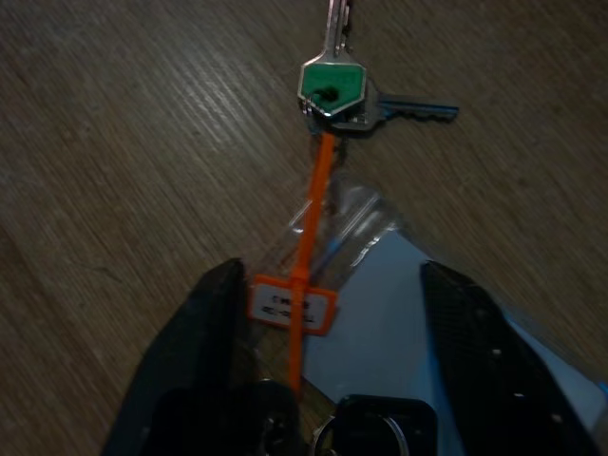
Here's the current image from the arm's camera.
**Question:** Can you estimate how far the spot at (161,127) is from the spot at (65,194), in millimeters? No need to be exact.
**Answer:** 35

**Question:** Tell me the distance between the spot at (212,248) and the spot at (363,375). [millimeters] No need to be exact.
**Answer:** 56

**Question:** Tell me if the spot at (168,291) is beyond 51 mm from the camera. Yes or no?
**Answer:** Yes.

